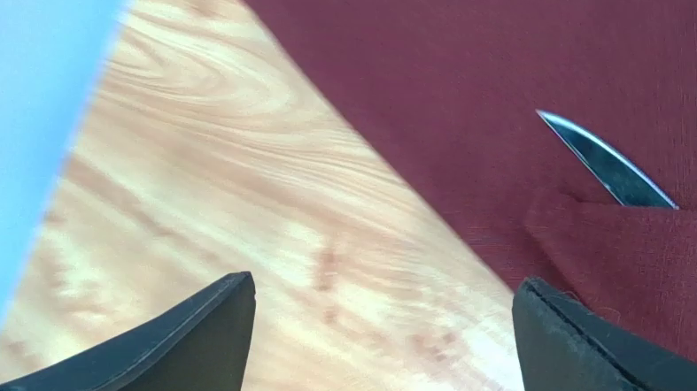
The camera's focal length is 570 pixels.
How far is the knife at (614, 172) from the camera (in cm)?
29.1
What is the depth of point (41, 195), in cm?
56.1
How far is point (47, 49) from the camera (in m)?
0.521
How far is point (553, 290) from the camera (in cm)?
13.0
